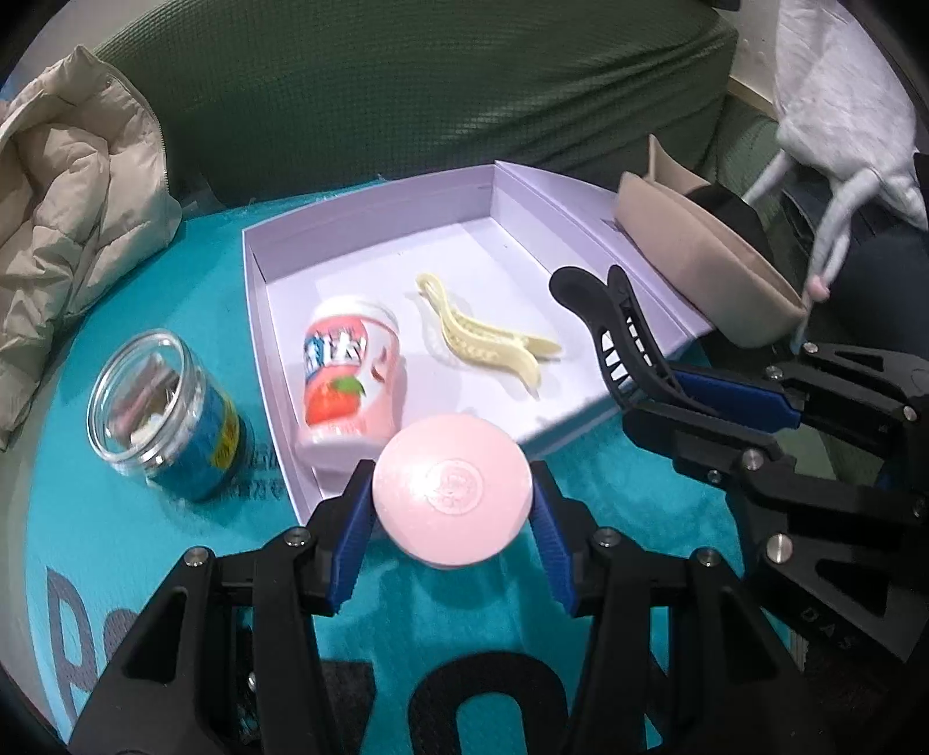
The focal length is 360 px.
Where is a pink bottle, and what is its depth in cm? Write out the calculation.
Location: (353, 344)
Edges: (304, 381), (394, 386)
Apparent span = √((394 − 304)² + (386 − 381)²) = 90 px
Actual span ≈ 4.4 cm
Depth = focal length × actual span ÷ apparent span = 360 × 4.4 ÷ 90 = 17.6 cm
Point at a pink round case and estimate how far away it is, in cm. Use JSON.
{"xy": [453, 483], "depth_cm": 10.2}
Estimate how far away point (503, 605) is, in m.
0.151
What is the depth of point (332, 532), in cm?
7.9
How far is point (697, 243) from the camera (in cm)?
16.8
